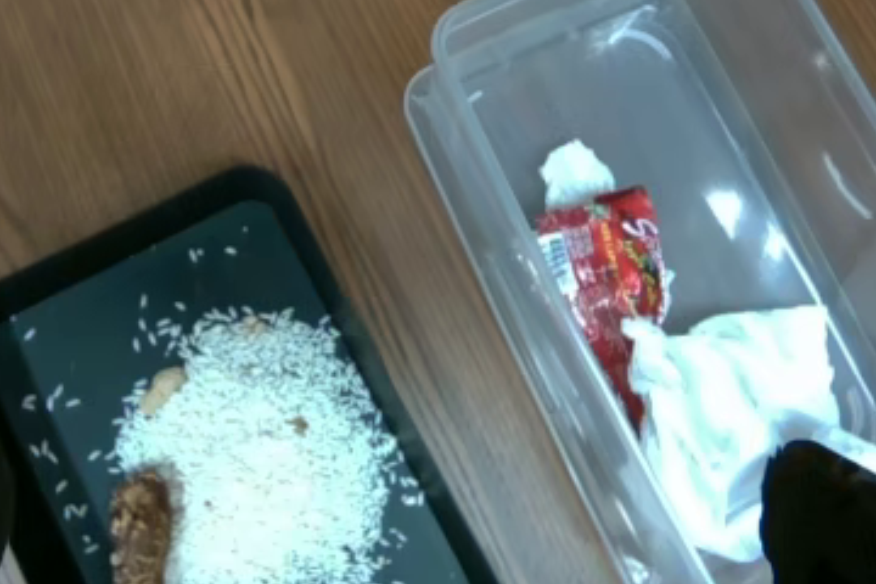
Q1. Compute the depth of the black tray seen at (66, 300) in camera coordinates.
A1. About 40.8 centimeters

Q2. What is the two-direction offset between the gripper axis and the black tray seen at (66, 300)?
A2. 16.9 centimeters to the left, then 15.7 centimeters down

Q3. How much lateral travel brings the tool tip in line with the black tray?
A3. 16.9 centimeters to the left

